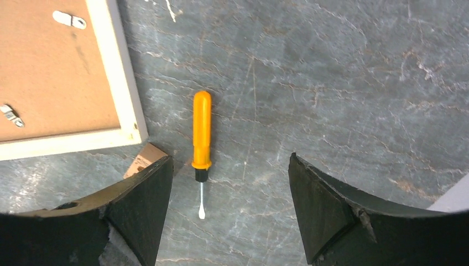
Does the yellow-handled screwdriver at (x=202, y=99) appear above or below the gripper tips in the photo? The yellow-handled screwdriver at (x=202, y=99) appears above the gripper tips in the photo.
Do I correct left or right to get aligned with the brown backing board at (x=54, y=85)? Hmm, left.
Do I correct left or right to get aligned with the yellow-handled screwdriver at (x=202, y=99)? Hmm, left.
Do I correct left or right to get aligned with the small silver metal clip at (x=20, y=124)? Hmm, left.
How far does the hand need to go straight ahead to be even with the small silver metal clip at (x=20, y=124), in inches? About 2.5 inches along the axis.
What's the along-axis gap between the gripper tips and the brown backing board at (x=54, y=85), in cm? 8.3 centimetres along the approach axis.
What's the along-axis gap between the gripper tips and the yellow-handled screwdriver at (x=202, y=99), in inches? Estimated 3.1 inches.
